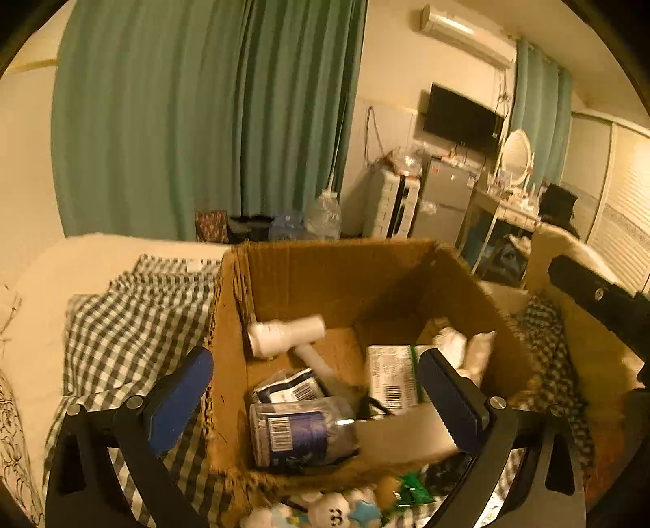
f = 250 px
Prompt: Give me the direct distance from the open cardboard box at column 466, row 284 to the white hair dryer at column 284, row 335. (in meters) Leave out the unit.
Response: 0.22

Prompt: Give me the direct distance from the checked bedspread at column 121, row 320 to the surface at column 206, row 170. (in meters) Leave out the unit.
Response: 1.26

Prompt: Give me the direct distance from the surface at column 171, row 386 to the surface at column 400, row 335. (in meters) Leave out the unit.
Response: 0.32

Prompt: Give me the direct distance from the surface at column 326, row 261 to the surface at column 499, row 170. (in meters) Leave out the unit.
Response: 2.18

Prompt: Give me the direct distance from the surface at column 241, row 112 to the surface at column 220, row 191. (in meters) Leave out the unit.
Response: 0.55

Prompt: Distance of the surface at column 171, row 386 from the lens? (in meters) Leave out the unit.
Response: 0.07

